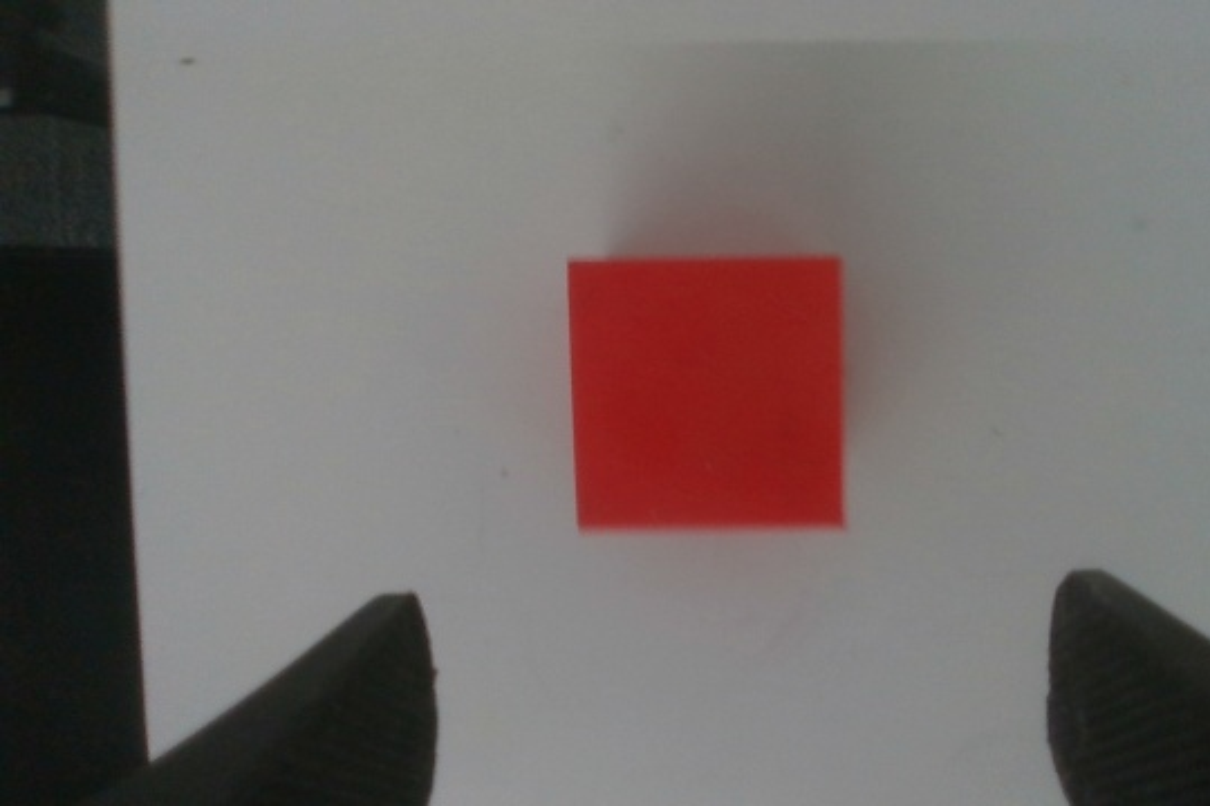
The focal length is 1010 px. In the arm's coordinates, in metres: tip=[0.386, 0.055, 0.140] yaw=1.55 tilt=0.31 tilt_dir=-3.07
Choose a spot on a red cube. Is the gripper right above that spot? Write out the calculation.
Red cube: at (709, 392)
Going straight down, the gripper lands at: (758, 544)
Error right in the image ≈ -0.008 m
Error up in the image ≈ 0.028 m
Image right, in the arm's axes = (cos(yaw), sin(yaw)) = (cos(1.55), sin(1.55)) = (0.021, 1.000)
Image up, in the arm's axes = (-sin(yaw), cos(yaw)) = (-1.000, 0.021)
Move = error right * image right + error up * image up = -0.008 * (0.021, 1.000) + 0.028 * (-1.000, 0.021) = (-0.028, -0.007) m
New position = tip + move = (0.386, 0.055) + (-0.028, -0.007) = (0.358, 0.048) m
Length of the move = sqrt((-0.028)^2 + (-0.007)^2) = 0.029 m
Lined up (within 0.02 m)? 0.029 >= 0.02, so no
